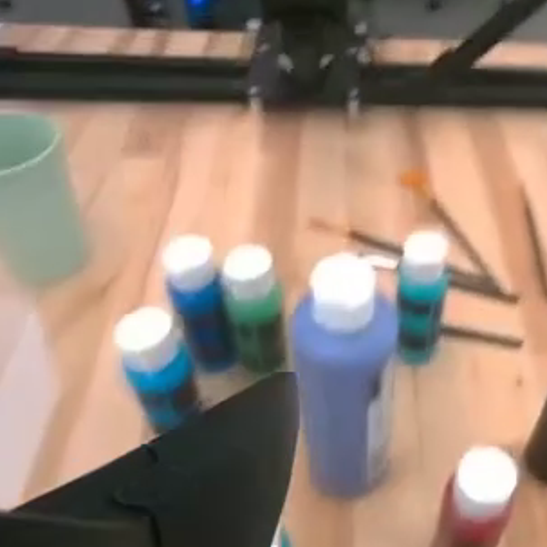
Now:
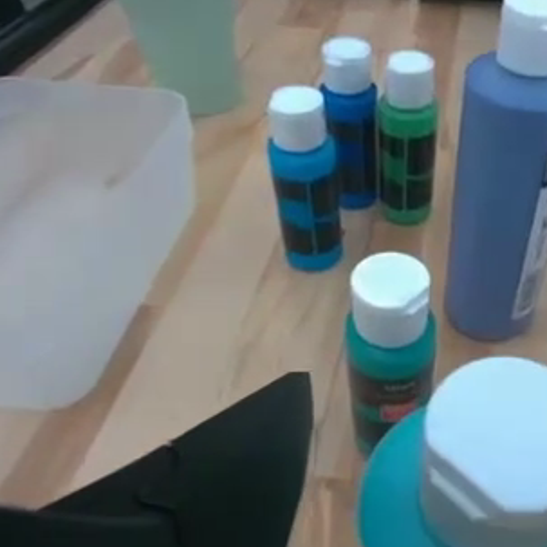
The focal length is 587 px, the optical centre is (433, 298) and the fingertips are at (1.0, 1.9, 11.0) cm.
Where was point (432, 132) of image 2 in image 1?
[278, 313]
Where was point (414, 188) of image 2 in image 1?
[269, 357]
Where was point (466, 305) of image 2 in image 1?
[328, 478]
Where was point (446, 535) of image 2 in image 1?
out of view
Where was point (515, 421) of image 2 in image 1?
out of view
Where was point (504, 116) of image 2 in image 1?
[330, 363]
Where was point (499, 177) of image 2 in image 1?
[334, 402]
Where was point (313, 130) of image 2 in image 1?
[164, 352]
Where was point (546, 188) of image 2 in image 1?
[373, 400]
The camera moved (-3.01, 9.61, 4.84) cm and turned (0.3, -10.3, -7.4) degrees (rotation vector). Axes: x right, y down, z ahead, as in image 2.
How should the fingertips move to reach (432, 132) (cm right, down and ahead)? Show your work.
In image 1: (278, 313)
Lens distortion: small
With the camera's turn undone = (278, 313) rotated by (-0.3, 10.3, 7.4) degrees = (386, 303)
Disparity in y = 303 - 132 = 171 px
Pixels from centre = 303 - 298 = 5 px
Depth = (focal length × move down - pixels from centre × move ahead) / disparity = (587 × 9.61 - 5 × 4.84) / 171 = (5641.07 - 24.2) / 171 = 5616.87 / 171 = 32.8 cm
Right of the camera = (x - centre x) × depth / focal length = (432 - 433) × 32.8 / 587 = -0.1 cm
Down from the camera = (y - centre y) × depth / focal length = (132 - 298) × 32.8 / 587 = -9.3 cm
From the fingertips = (right, down, depth) - fingertips = (-0.1, -9.3, 32.8) - (1.0, 1.9, 11.0) = (-1.1, -11.2, 21.8) cm
Would closing now pinch that exact spot? no
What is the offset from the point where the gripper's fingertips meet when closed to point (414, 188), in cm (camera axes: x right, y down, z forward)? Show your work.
In image 1: (269, 357)
Lens distortion: small
With the camera's turn undone = (269, 357) rotated by (-0.3, 10.3, 7.4) degrees = (372, 344)
Disparity in y = 344 - 188 = 156 px
Pixels from centre = 344 - 298 = 46 px
Depth = (focal length × move down - pixels from centre × move ahead) / disparity = (587 × 9.61 - 46 × 4.84) / 156 = (5641.07 - 222.64) / 156 = 5418.43 / 156 = 34.7 cm
Right of the camera = (x - centre x) × depth / focal length = (414 - 433) × 34.7 / 587 = -1.1 cm
Down from the camera = (y - centre y) × depth / focal length = (188 - 298) × 34.7 / 587 = -6.5 cm
From the fingertips = (right, down, depth) - fingertips = (-1.1, -6.5, 34.7) - (1.0, 1.9, 11.0) = (-2.1, -8.4, 23.7) cm
Would closing now pinch that exact spot? no
